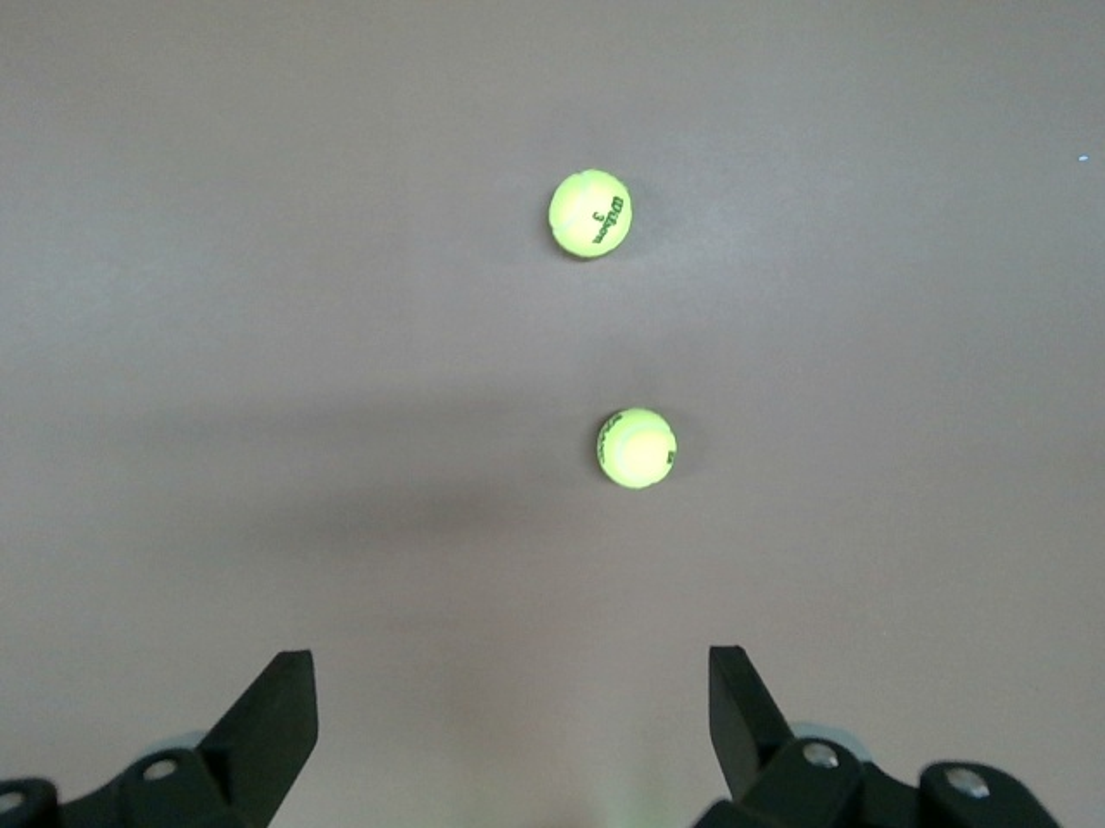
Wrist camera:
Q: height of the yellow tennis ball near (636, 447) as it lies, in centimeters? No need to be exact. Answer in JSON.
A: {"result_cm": 6}
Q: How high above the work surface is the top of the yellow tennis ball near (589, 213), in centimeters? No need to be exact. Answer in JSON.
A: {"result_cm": 6}
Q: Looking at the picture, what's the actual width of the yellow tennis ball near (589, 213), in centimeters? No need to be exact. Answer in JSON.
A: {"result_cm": 6}
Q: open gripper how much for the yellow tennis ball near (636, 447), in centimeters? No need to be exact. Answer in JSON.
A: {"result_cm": 7}
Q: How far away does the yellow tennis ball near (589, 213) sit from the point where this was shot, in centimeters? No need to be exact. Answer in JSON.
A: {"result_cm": 52}
